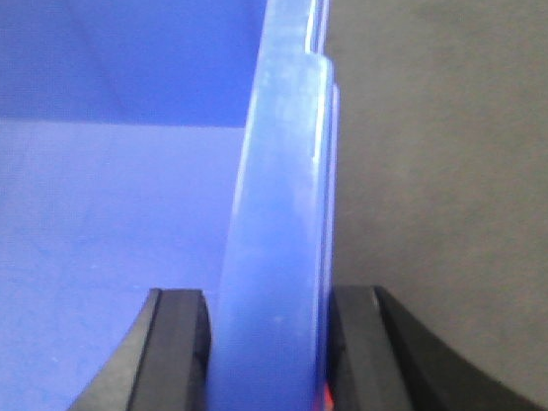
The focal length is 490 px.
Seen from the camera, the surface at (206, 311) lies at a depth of 101 millimetres.
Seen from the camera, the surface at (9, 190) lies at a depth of 315 millimetres.
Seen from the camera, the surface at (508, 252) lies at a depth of 465 millimetres.
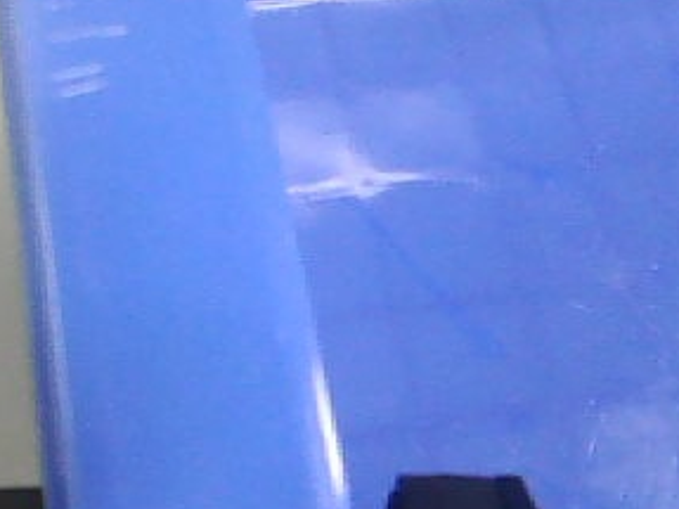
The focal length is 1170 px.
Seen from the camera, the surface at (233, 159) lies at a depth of 87 millimetres.
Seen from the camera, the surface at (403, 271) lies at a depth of 287 millimetres.
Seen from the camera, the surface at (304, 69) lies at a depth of 299 millimetres.
